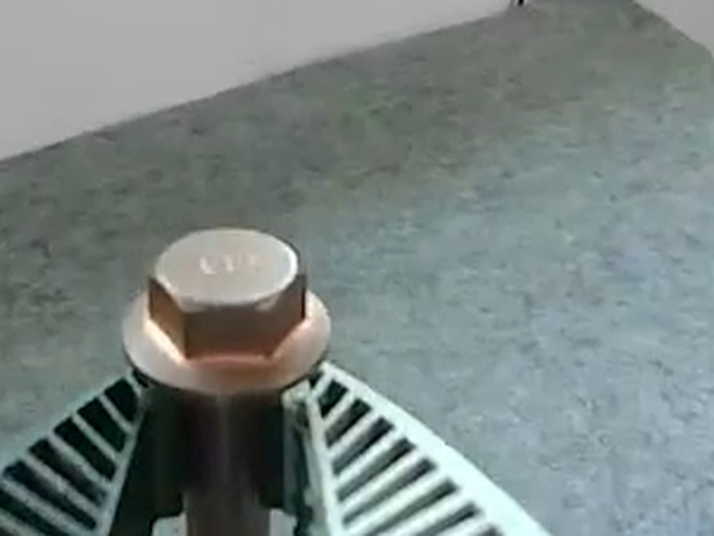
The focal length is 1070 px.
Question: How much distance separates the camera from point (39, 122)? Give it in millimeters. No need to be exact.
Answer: 477

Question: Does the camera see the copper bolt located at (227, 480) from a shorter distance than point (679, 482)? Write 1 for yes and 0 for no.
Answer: 1

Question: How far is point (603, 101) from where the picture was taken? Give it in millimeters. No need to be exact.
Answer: 607

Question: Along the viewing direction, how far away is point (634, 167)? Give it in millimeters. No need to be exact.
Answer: 560

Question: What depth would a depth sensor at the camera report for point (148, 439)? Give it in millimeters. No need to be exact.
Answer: 113

